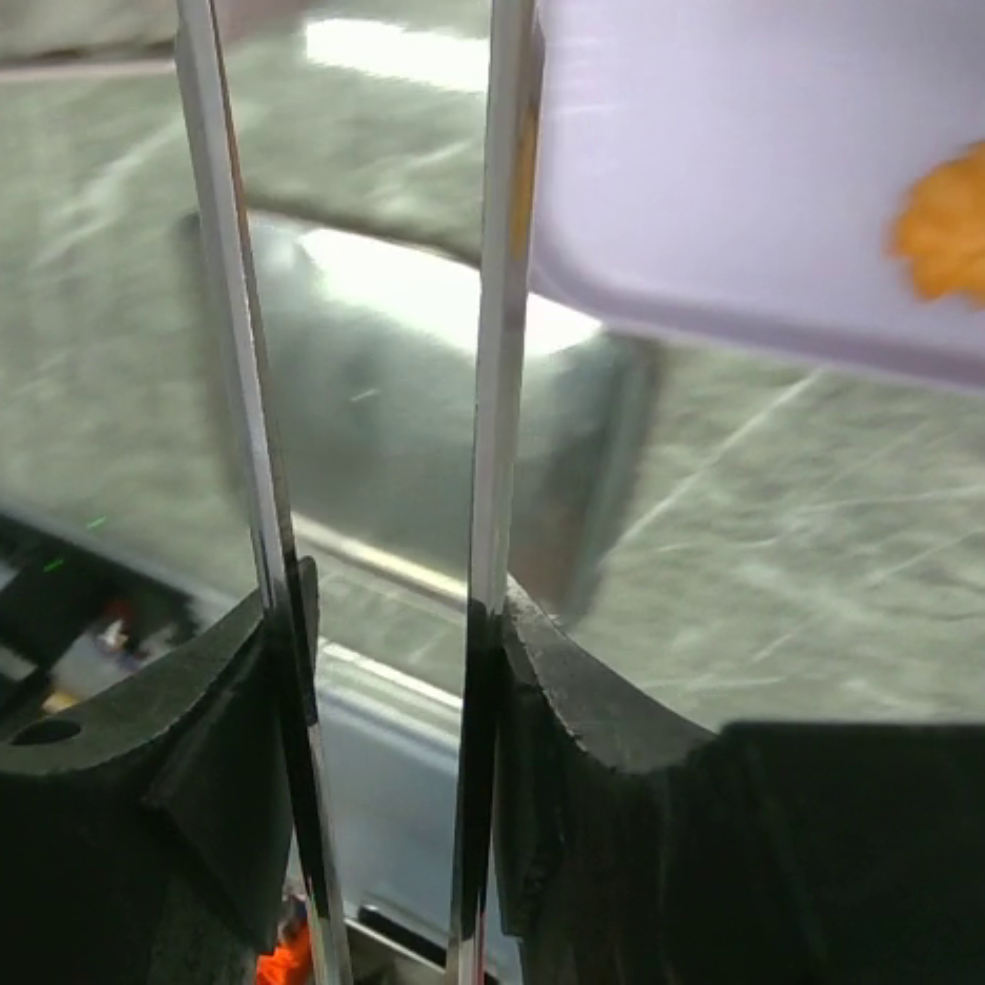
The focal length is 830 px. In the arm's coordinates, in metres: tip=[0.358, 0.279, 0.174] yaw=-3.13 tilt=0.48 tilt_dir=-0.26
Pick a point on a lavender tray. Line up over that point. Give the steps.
Lavender tray: at (741, 123)
Going straight down, the gripper lands at: (634, 231)
Error right in the image ≈ 0.022 m
Error up in the image ≈ 0.036 m
Image right, in the arm's axes = (cos(yaw), sin(yaw)) = (cos(-3.13), sin(-3.13)) = (-1.000, -0.012)
Image up, in the arm's axes = (-sin(yaw), cos(yaw)) = (0.012, -1.000)
Move = error right · image right + error up · image up = 0.022 · (-1.000, -0.012) + 0.036 · (0.012, -1.000) = (-0.022, -0.036) m
Goal = tip + move = (0.358, 0.279) + (-0.022, -0.036) = (0.336, 0.243) m
Length of the move = √((-0.022)² + (-0.036)²) = 0.042 m
Lined up to begin with (within 0.02 m)? 0.042 ≥ 0.02, so no
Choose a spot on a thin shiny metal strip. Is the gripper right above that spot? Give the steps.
Thin shiny metal strip: at (200, 64)
Going straight down, the gripper lands at: (634, 231)
Error right in the image ≈ -0.010 m
Error up in the image ≈ 0.089 m
Image right, in the arm's axes = (cos(yaw), sin(yaw)) = (cos(-3.13), sin(-3.13)) = (-1.000, -0.012)
Image up, in the arm's axes = (-sin(yaw), cos(yaw)) = (0.012, -1.000)
Move = error right · image right + error up · image up = -0.010 · (-1.000, -0.012) + 0.089 · (0.012, -1.000) = (0.011, -0.089) m
Goal = tip + move = (0.358, 0.279) + (0.011, -0.089) = (0.369, 0.190) m
Length of the move = √(0.011² + (-0.089)²) = 0.090 m
Lined up (within 0.02 m)? 0.090 ≥ 0.02, so no
